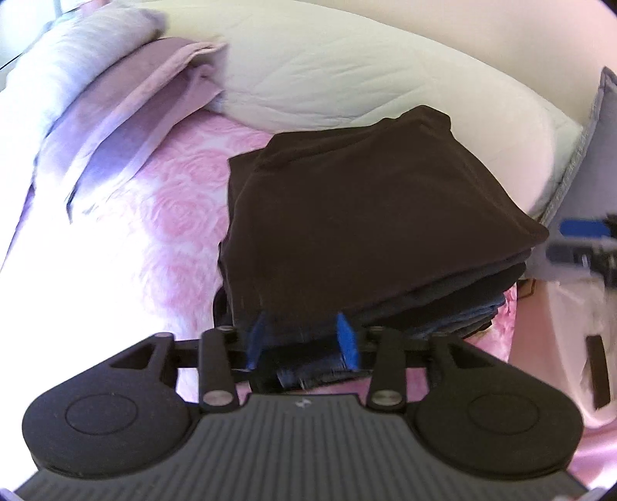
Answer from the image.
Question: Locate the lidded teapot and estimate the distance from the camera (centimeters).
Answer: not in view

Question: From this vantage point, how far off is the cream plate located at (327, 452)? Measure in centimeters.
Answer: not found

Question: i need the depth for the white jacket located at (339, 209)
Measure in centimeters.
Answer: no white jacket visible

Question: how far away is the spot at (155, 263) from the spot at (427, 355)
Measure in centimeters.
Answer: 41.0

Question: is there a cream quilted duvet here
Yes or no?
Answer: yes

